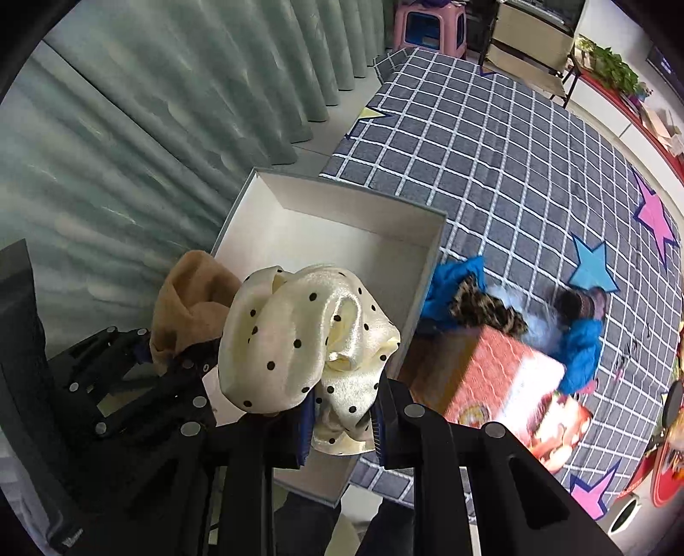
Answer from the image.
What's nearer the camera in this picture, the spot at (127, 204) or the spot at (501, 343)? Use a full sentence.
Looking at the spot at (127, 204) and the spot at (501, 343), what sits nearer the lens is the spot at (501, 343).
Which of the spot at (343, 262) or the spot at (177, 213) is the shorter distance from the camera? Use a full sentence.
In the depth comparison of the spot at (343, 262) and the spot at (177, 213), the closer one is the spot at (343, 262).
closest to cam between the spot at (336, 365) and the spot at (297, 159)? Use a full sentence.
Between the spot at (336, 365) and the spot at (297, 159), the lens is nearest to the spot at (336, 365).
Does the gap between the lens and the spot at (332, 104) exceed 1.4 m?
no
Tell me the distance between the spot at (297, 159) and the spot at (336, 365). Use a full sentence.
The 3D distance between the spot at (297, 159) and the spot at (336, 365) comes to 1.084 m.
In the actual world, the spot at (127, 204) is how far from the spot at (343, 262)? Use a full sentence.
In the real scene, the spot at (127, 204) and the spot at (343, 262) are separated by 0.594 m, point to point.
